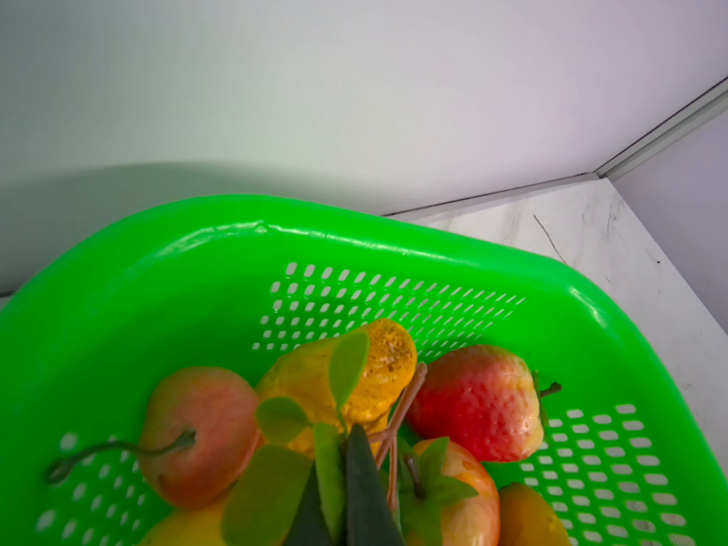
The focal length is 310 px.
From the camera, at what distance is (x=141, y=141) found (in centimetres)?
11.2

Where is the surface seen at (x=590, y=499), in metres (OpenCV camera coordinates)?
(0.119, 0.111, 0.171)

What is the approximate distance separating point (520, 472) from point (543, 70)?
241mm

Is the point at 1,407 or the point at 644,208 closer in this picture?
the point at 1,407

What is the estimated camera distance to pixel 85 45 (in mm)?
81

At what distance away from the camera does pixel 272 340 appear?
0.461 feet

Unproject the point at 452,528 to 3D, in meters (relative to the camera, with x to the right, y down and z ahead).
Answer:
(0.035, 0.097, 0.129)

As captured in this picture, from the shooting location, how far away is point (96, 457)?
3.47 inches

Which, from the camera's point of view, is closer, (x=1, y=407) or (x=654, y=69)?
(x=1, y=407)

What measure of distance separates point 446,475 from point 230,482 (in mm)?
91

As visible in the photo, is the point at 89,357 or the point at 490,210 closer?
the point at 89,357

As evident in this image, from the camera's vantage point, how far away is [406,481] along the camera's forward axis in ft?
0.460

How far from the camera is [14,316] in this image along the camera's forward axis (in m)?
0.065

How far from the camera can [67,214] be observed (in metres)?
0.121

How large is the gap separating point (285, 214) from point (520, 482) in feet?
0.649

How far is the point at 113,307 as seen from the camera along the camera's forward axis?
0.078 m

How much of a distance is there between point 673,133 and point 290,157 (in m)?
0.636

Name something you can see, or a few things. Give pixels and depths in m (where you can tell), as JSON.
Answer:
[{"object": "strawberry", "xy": [479, 401], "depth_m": 0.166}, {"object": "apple", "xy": [204, 435], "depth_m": 0.103}, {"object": "yellow pear", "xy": [318, 378]}]
